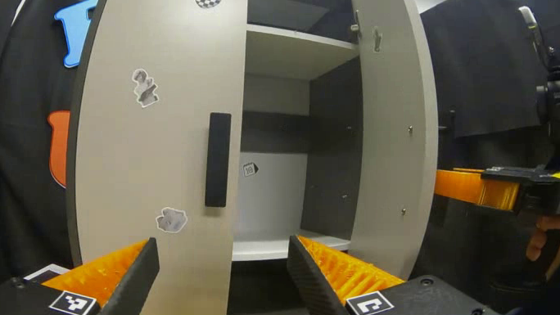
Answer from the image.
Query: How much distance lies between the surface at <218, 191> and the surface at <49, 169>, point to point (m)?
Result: About 0.680 m.
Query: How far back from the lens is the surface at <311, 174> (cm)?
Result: Estimated at 72.6 cm.
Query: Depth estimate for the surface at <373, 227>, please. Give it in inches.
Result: Close to 16.3 in.
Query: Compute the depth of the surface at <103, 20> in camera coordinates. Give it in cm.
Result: That's 28.4 cm.
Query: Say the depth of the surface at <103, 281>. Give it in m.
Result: 0.085 m from the camera.
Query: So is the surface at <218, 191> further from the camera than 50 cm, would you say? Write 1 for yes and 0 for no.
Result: 0
